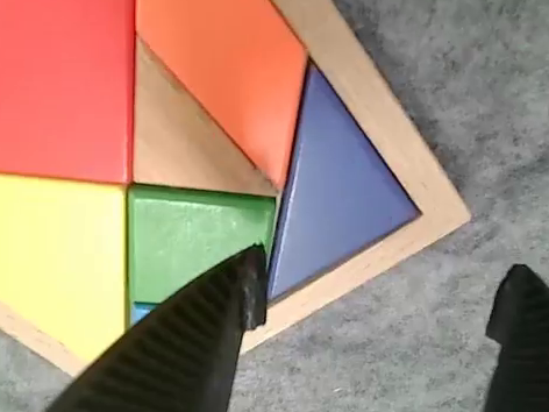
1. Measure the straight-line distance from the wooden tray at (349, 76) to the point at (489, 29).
0.035 m
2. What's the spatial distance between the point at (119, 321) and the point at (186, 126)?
0.068 m
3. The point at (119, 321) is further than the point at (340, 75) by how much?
0.041 m
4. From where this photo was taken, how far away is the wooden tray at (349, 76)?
0.119 m
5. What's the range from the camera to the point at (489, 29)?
0.120 m
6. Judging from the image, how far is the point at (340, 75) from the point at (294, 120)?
0.016 m
